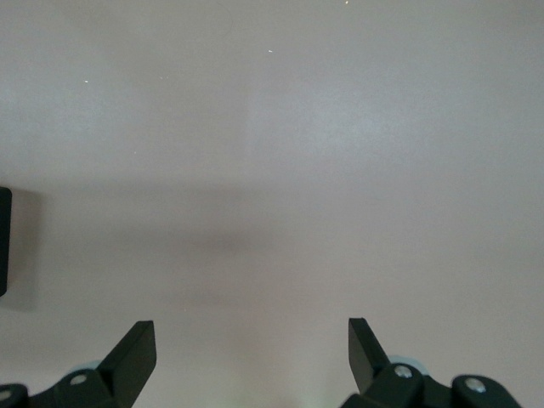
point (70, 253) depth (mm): 647
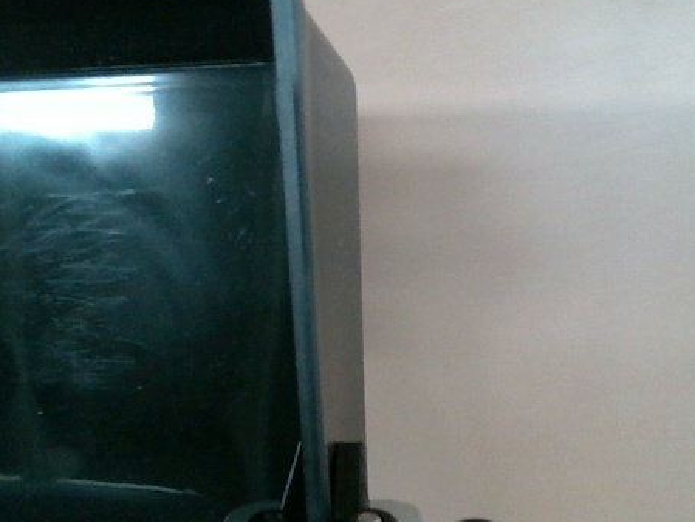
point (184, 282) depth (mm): 220
